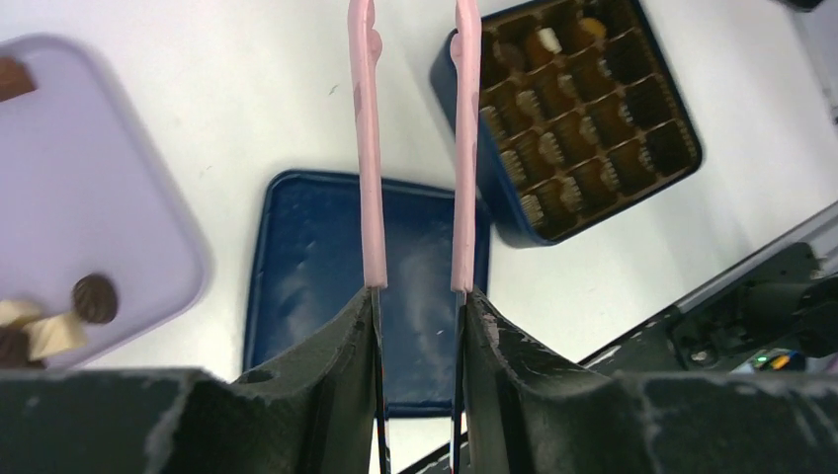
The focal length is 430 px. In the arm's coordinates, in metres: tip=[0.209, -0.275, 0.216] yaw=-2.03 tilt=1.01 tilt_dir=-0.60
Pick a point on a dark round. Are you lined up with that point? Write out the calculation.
Dark round: at (94, 291)
Spot straight below the gripper: (366, 288)
Offset right in the picture ≈ -0.186 m
Offset up in the picture ≈ -0.002 m
Picture right, in the arm's axes = (cos(yaw), sin(yaw)) = (cos(-2.03), sin(-2.03)) = (-0.443, -0.896)
Picture up, in the arm's axes = (-sin(yaw), cos(yaw)) = (0.896, -0.443)
Move = offset right × picture right + offset up × picture up = -0.186 × (-0.443, -0.896) + (-0.002) × (0.896, -0.443) = (0.081, 0.168) m
Goal = tip + move = (0.209, -0.275) + (0.081, 0.168) = (0.290, -0.107) m
Length of the move = √(0.081² + 0.168²) = 0.187 m
Lined up (within 0.02 m)? 0.187 ≥ 0.02, so no
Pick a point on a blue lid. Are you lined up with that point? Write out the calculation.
Blue lid: at (306, 278)
Spot straight below the gripper: (366, 288)
Offset right in the picture ≈ -0.046 m
Offset up in the picture ≈ 0.007 m
Picture right, in the arm's axes = (cos(yaw), sin(yaw)) = (cos(-2.03), sin(-2.03)) = (-0.443, -0.896)
Picture up, in the arm's axes = (-sin(yaw), cos(yaw)) = (0.896, -0.443)
Move = offset right × picture right + offset up × picture up = -0.046 × (-0.443, -0.896) + 0.007 × (0.896, -0.443) = (0.027, 0.038) m
Goal = tip + move = (0.209, -0.275) + (0.027, 0.038) = (0.236, -0.237) m
Length of the move = √(0.027² + 0.038²) = 0.047 m
Lined up (within 0.02 m)? 0.047 ≥ 0.02, so no
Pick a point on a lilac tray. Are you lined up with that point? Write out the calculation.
Lilac tray: at (94, 217)
Spot straight below the gripper: (366, 288)
Offset right in the picture ≈ -0.196 m
Offset up in the picture ≈ 0.051 m
Picture right, in the arm's axes = (cos(yaw), sin(yaw)) = (cos(-2.03), sin(-2.03)) = (-0.443, -0.896)
Picture up, in the arm's axes = (-sin(yaw), cos(yaw)) = (0.896, -0.443)
Move = offset right × picture right + offset up × picture up = -0.196 × (-0.443, -0.896) + 0.051 × (0.896, -0.443) = (0.133, 0.153) m
Goal = tip + move = (0.209, -0.275) + (0.133, 0.153) = (0.342, -0.122) m
Length of the move = √(0.133² + 0.153²) = 0.203 m
Lined up (within 0.02 m)? 0.203 ≥ 0.02, so no
